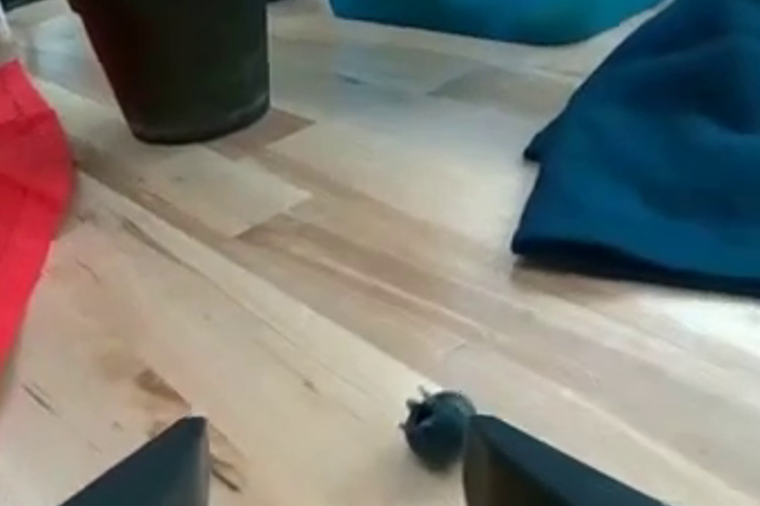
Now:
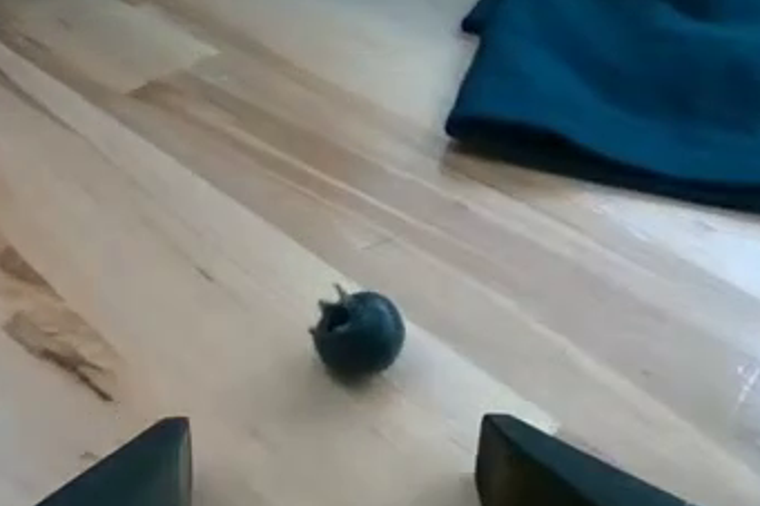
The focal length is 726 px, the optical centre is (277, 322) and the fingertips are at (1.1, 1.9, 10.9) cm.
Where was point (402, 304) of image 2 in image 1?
[477, 399]
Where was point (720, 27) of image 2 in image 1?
out of view
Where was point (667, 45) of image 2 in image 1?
[711, 158]
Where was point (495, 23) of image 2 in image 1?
[552, 150]
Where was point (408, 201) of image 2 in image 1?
[482, 312]
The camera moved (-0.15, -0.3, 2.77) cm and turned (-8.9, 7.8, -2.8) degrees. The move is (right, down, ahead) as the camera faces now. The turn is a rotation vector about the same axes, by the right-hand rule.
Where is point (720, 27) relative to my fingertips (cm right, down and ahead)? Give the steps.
Same point in image 1: out of view, so can't triangulate
Depth by eye ≈ 19.4 cm
Right of the camera ≈ 12.0 cm
Down from the camera ≈ -8.0 cm
Offset = (right, down, depth) − fingertips = (12.0, -8.0, 19.4) − (1.1, 1.9, 10.9) = (10.9, -9.9, 8.5) cm
Would closing now pinch that exact spot? no
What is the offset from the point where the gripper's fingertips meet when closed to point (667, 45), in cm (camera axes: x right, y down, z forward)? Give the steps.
Same point in image 1: (711, 158)
Lens distortion: small
Corrected for the turn = (711, 158) rotated by (8.9, -7.8, 2.8) degrees = (612, 69)
Shift in x = 612 − 667 = -55 px
Pixels from centre = 612 − 277 = 335 px
Depth = (focal length × move right − pixels from centre × move ahead) ÷ shift = (726 × (-0.15) − 335 × 2.77) ÷ (-55) = (-108.9 − 927.95) ÷ (-55) = -1036.85 ÷ (-55) = 18.9 cm
Right of the camera ≈ 10.3 cm
Down from the camera ≈ -7.3 cm
Offset = (right, down, depth) − fingertips = (10.3, -7.3, 18.9) − (1.1, 1.9, 10.9) = (9.2, -9.2, 8.0) cm
Would closing now pinch that exact spot? no
